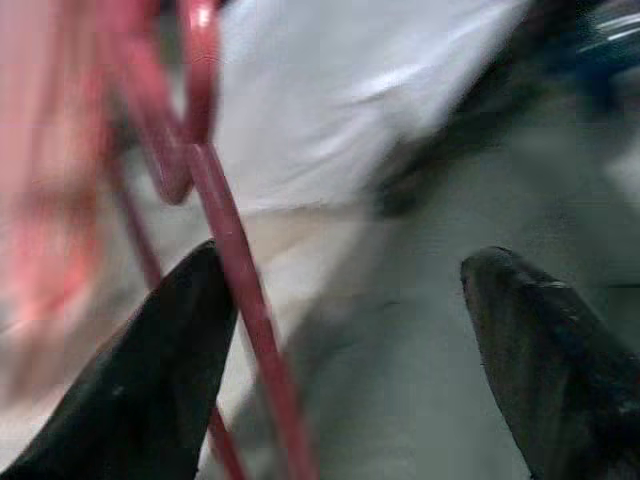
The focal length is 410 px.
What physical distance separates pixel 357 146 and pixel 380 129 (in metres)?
0.064

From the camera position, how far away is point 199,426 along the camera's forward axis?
0.241 ft

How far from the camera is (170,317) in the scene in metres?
0.067

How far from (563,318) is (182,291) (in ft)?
0.214

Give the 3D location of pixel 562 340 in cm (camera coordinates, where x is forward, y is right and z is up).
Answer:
(6.3, 3.8, -1.6)

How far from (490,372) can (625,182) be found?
1123 mm

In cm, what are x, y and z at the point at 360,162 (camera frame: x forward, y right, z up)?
(95.6, 9.6, 17.9)

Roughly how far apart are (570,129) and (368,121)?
1.630ft

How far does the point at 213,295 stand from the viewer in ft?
0.255

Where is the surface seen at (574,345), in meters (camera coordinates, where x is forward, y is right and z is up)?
(0.061, 0.039, -0.016)

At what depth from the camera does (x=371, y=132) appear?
86.7cm

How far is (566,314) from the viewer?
2.60 inches

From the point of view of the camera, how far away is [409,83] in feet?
2.434

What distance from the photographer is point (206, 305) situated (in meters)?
0.074

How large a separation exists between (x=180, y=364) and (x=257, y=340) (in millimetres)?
26

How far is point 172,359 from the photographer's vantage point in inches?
2.44

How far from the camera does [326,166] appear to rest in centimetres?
93.9
